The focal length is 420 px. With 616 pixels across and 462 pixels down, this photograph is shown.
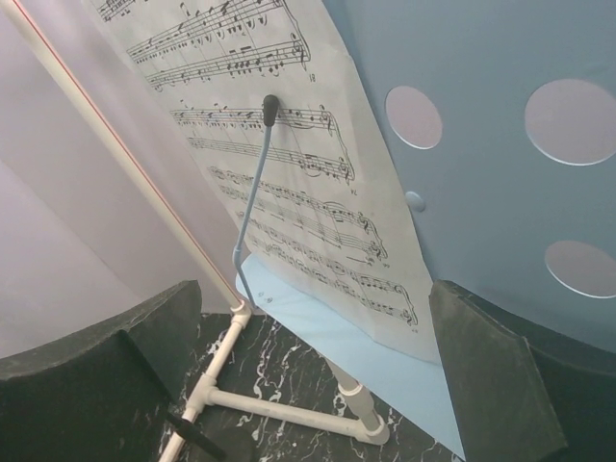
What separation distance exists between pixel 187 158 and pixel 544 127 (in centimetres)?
63.8

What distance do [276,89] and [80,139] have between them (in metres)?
0.657

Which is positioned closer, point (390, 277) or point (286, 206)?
point (390, 277)

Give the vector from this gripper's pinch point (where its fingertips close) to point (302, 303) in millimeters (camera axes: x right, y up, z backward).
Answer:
(-6, -32, -153)

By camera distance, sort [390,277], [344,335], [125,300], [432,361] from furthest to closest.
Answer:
[125,300], [344,335], [432,361], [390,277]

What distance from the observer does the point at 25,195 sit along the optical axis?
866mm

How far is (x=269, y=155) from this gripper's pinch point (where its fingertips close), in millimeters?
85

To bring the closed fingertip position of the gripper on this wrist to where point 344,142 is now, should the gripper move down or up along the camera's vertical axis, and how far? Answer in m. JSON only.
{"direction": "up", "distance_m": 0.051}

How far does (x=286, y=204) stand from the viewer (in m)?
0.229

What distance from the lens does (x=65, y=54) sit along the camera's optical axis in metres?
0.585

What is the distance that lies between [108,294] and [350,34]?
41.56 inches

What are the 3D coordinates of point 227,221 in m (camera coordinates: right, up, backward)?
(-0.143, 0.016, -0.754)

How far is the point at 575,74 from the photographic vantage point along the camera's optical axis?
0.078 metres

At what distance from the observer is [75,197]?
0.843 meters

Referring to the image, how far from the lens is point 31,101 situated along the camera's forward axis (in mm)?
674

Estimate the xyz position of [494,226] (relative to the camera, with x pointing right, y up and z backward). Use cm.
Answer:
(5.5, 0.1, -12.0)

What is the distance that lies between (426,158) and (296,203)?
0.102m

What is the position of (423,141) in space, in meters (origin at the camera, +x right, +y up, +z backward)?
(0.034, 0.026, -0.120)

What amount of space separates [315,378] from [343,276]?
59.6cm

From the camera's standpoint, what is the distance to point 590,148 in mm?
84

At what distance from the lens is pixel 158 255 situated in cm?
89.9

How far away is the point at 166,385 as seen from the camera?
4.58 inches

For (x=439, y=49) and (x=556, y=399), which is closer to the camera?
(x=556, y=399)

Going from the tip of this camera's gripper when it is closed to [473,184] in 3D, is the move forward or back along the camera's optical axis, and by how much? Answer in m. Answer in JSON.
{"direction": "back", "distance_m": 0.033}

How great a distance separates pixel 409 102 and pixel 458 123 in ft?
0.051

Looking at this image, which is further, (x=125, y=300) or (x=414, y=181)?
(x=125, y=300)

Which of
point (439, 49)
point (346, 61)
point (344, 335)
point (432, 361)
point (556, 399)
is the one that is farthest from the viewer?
point (344, 335)
